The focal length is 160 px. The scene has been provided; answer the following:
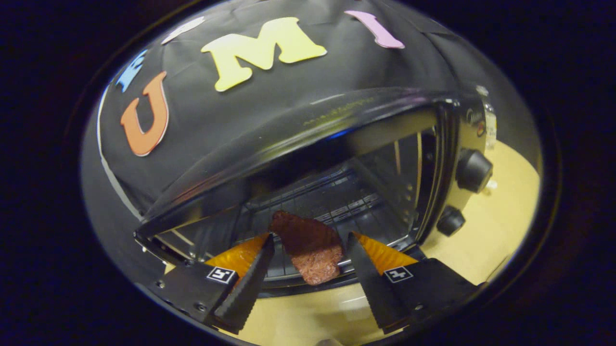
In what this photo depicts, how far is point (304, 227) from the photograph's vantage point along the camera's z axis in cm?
17.5

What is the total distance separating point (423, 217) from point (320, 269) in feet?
0.370

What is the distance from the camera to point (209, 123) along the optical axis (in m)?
0.354

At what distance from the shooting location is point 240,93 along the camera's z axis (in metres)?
0.345

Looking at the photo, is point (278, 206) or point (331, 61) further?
point (331, 61)

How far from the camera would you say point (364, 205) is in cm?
21.1

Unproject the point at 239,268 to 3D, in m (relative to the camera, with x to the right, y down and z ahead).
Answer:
(-0.051, 0.075, 0.079)

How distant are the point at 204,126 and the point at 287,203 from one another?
363mm

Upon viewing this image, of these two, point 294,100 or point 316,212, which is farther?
point 294,100

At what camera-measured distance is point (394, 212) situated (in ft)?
0.553

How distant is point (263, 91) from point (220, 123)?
0.161m

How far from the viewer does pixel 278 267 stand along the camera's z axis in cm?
15.9

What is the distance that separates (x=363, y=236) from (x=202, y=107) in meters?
0.518

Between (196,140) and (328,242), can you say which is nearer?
(328,242)

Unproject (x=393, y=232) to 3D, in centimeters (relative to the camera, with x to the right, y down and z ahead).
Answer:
(9.7, 7.8, 15.5)

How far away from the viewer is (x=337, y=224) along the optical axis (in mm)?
205

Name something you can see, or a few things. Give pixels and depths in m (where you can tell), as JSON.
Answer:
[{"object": "counter", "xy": [500, 226]}, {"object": "food", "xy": [310, 247], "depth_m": 0.150}, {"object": "open toaster oven", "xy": [385, 158]}]

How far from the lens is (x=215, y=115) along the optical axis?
1.153 feet
